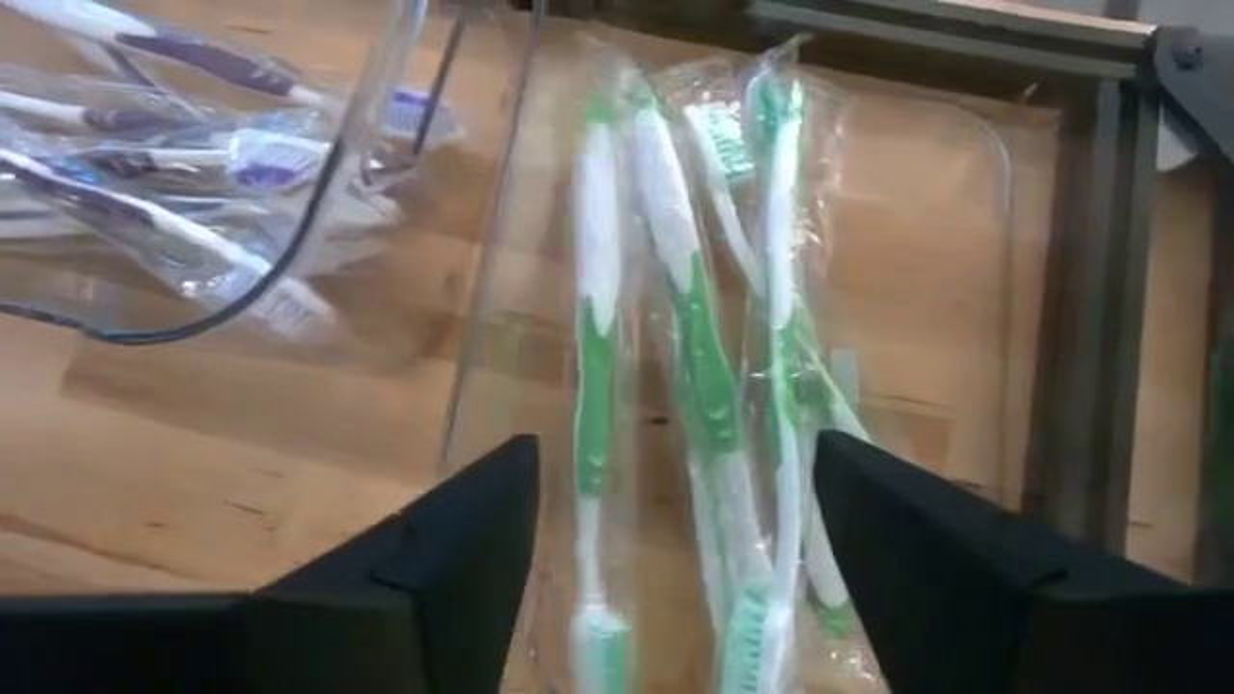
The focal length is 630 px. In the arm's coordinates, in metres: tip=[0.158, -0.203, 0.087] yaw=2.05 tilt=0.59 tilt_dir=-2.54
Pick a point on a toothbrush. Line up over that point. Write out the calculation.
Toothbrush: at (598, 625)
Where the gripper would land: (687, 467)
Gap right in the picture ≈ -0.028 m
Gap up in the picture ≈ -0.047 m
Picture right, in the arm's axes = (cos(yaw), sin(yaw)) = (cos(2.05), sin(2.05)) = (-0.461, 0.887)
Picture up, in the arm's axes = (-sin(yaw), cos(yaw)) = (-0.887, -0.461)
Move = gap right × picture right + gap up × picture up = -0.028 × (-0.461, 0.887) + (-0.047) × (-0.887, -0.461) = (0.055, -0.003) m
Target = tip + move = (0.158, -0.203) + (0.055, -0.003) = (0.213, -0.206) m
Distance to move = √(0.055² + (-0.003)²) = 0.055 m
Lined up to begin with (within 0.02 m)? 0.055 ≥ 0.02, so no
